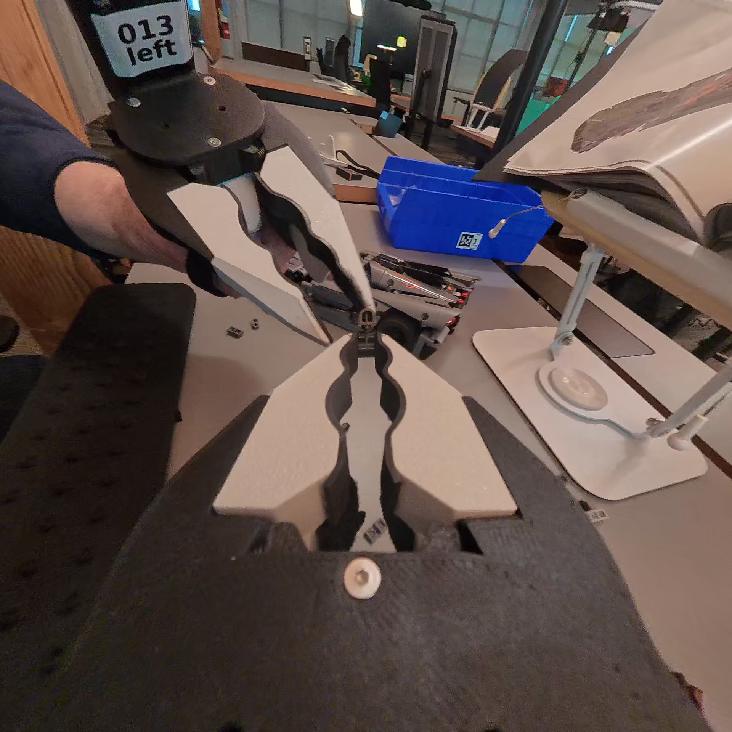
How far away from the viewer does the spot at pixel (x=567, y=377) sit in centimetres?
35.5 cm.

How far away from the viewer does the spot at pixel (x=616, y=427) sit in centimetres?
32.2 cm.

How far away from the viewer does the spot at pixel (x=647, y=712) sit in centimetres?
3.8 cm.

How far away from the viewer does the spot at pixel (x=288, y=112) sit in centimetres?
124.2 cm.

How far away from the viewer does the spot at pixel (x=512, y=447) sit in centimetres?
7.8 cm.

